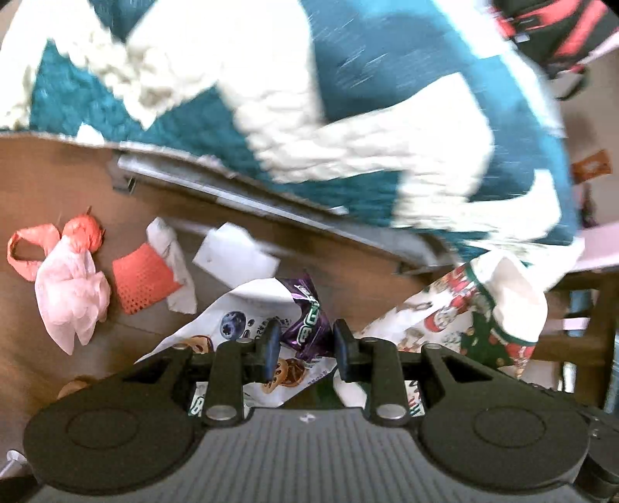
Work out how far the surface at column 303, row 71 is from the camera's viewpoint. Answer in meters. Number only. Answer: 0.139
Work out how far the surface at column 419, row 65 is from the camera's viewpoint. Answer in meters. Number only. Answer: 0.147
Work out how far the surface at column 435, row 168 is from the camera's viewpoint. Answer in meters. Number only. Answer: 0.200
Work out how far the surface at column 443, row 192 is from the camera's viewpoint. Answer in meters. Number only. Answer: 0.229
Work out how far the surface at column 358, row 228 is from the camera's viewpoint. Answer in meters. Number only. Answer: 0.451
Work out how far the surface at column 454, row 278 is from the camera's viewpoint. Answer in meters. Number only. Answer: 0.184
